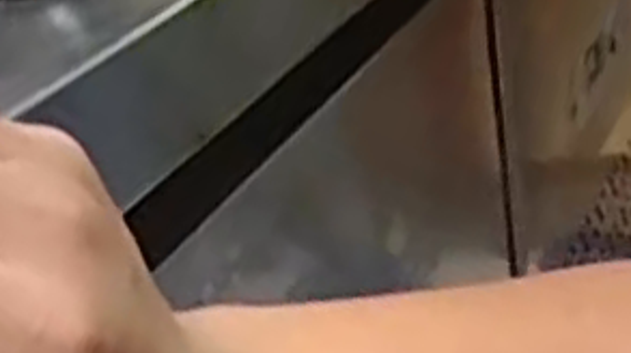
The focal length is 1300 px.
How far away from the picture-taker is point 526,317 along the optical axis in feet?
1.015

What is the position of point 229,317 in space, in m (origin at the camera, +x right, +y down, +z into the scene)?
(-0.020, 0.032, 0.296)

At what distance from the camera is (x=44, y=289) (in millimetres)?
203

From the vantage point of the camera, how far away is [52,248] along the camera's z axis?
0.209m

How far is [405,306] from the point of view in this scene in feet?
1.016

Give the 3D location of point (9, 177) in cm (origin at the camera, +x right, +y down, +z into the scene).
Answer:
(-5.1, 0.0, 21.4)

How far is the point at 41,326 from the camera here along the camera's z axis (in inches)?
7.80

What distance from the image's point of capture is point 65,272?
208 millimetres

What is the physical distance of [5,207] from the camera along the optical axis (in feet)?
0.687

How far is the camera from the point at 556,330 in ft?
1.007

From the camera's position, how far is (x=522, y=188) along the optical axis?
1.982 m

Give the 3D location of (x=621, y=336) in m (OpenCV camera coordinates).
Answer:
(0.070, 0.037, 0.309)
